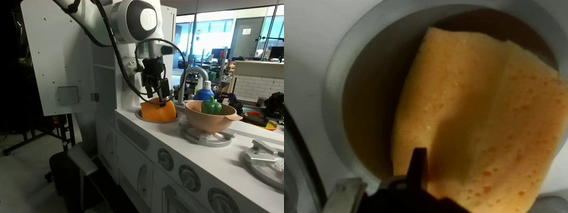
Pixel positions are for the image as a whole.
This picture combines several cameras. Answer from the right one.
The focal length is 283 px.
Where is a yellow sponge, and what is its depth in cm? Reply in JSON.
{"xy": [474, 124], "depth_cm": 14.3}
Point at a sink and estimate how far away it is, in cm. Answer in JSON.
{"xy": [333, 93], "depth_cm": 17.1}
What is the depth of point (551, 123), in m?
0.148
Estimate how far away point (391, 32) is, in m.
0.154
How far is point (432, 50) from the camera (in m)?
0.150
